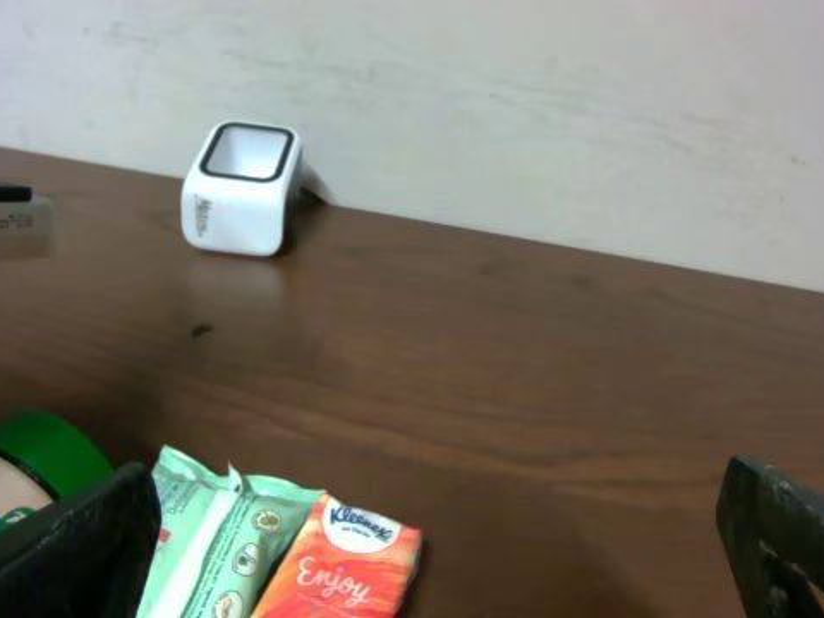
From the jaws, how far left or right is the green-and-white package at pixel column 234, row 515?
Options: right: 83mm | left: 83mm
left: 83mm

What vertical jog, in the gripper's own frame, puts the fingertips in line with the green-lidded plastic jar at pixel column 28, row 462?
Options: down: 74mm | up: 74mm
down: 74mm

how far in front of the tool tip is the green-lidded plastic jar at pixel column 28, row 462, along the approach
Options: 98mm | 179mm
98mm

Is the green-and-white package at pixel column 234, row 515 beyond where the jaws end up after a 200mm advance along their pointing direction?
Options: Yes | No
No

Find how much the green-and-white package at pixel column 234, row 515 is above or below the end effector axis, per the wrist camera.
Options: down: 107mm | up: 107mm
down: 107mm

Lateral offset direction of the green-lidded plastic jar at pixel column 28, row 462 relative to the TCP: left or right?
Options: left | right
left

